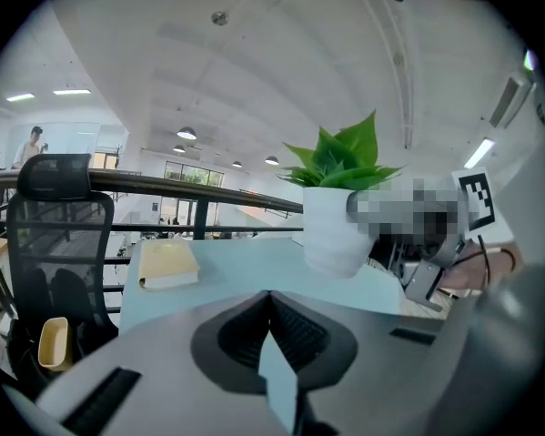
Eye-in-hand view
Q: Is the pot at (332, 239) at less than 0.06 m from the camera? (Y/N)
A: N.
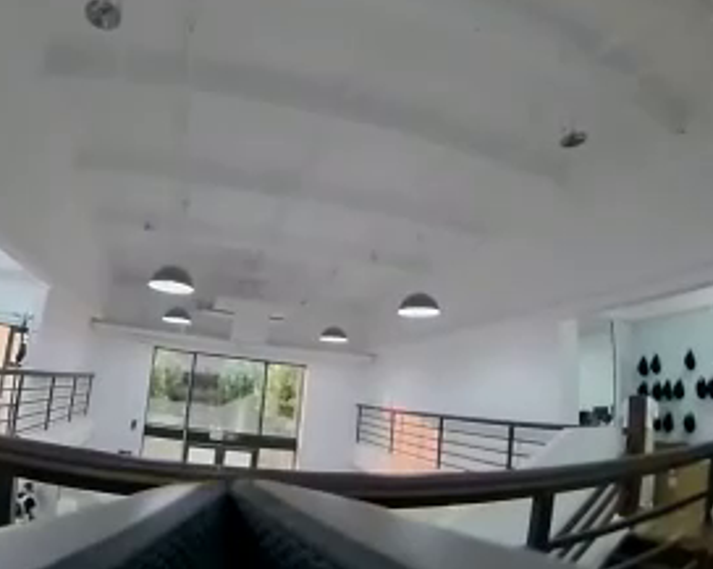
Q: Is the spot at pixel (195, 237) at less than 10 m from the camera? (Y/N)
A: Y.
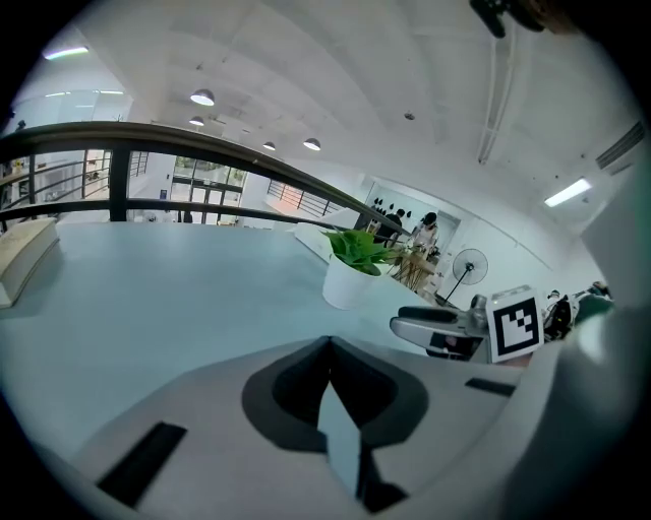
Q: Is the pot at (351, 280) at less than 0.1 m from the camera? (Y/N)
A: N.
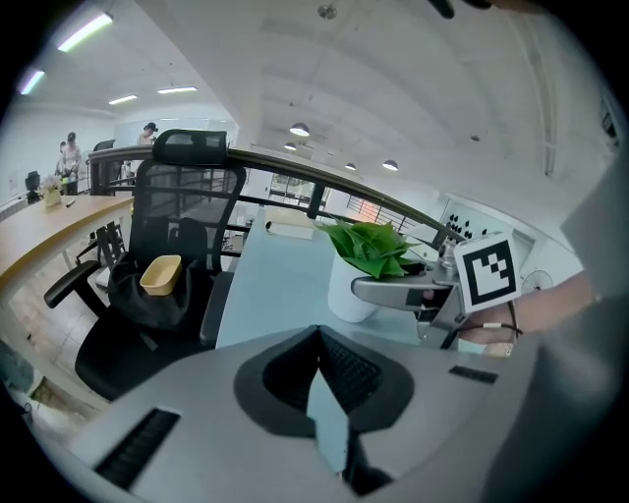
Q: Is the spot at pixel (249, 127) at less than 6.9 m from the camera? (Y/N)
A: Y.
